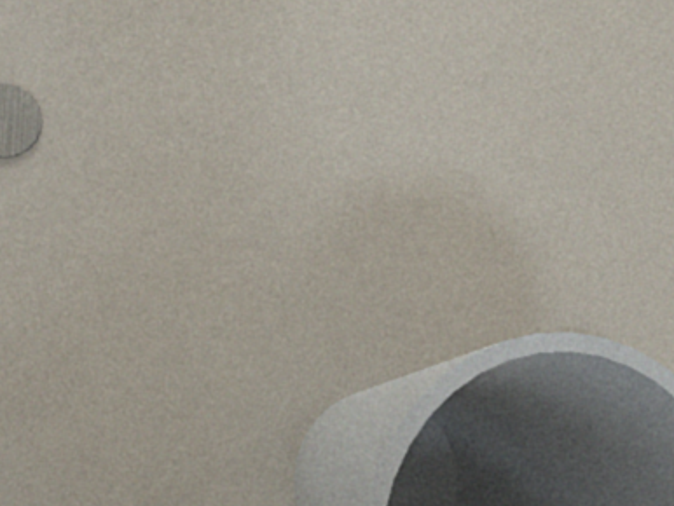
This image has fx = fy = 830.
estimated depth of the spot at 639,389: 0.140 metres
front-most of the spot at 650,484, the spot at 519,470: the spot at 650,484
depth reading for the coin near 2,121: 0.209 metres
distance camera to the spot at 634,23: 0.263 metres
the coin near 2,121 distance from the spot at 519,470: 0.153 metres
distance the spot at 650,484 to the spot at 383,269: 0.097 metres
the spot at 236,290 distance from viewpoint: 0.219 metres
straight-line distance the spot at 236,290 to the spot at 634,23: 0.152 metres
